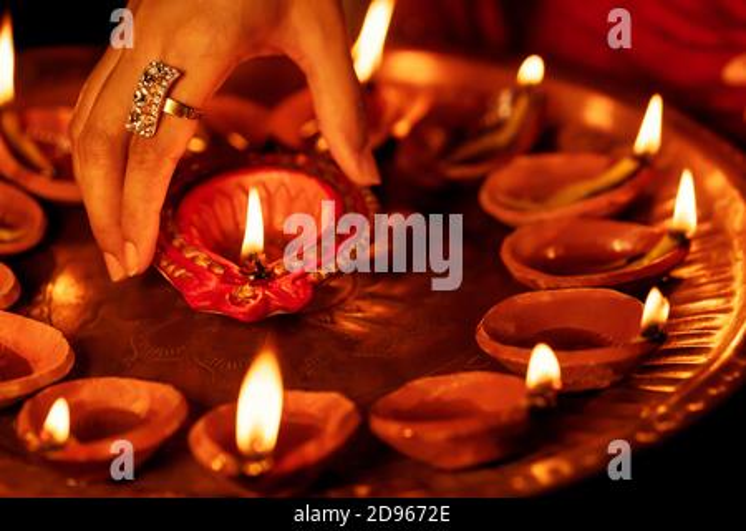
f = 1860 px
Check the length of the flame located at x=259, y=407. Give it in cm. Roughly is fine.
3 cm
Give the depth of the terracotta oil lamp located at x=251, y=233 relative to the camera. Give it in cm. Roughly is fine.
67 cm
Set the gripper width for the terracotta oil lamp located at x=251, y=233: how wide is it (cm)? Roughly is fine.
8 cm
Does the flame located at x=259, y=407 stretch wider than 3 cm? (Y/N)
N
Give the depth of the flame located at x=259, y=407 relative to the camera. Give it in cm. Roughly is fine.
61 cm
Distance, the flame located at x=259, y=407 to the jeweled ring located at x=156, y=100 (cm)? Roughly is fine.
14 cm
